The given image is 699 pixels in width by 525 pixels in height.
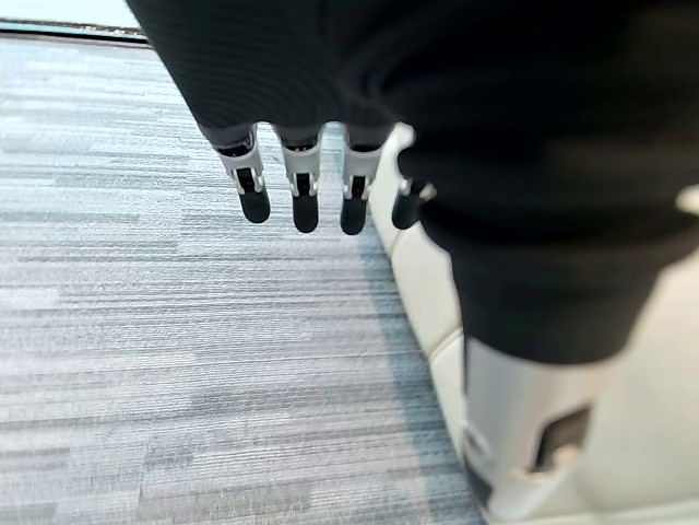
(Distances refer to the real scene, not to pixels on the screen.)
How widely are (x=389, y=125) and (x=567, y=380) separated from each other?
84 mm

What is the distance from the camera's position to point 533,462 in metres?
0.101

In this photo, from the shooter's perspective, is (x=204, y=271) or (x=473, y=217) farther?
(x=204, y=271)

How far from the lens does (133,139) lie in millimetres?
749

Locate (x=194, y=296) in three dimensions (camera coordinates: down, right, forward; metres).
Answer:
(0.023, -0.257, 0.548)

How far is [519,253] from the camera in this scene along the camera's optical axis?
55mm

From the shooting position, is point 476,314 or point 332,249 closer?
point 476,314

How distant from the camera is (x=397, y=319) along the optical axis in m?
0.600

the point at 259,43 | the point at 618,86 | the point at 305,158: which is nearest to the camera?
the point at 618,86

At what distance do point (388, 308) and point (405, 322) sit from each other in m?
0.039

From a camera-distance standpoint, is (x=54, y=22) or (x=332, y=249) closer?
(x=332, y=249)

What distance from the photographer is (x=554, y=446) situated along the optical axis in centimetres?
9.8

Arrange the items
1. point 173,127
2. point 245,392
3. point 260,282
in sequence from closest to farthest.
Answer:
point 245,392, point 260,282, point 173,127

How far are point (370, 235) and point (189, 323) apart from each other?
0.384 metres

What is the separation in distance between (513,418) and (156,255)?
63.2 cm

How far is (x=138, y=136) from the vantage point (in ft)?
2.481

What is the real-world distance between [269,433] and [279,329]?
15.4cm

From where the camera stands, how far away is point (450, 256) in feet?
0.219

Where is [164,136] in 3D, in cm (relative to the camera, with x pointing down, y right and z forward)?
(-33.0, -43.2, 77.3)

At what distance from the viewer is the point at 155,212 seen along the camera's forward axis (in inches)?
25.29

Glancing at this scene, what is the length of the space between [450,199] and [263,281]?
563 mm

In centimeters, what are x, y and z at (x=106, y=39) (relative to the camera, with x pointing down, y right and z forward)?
(-65.3, -67.1, 91.4)

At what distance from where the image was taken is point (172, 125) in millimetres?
799
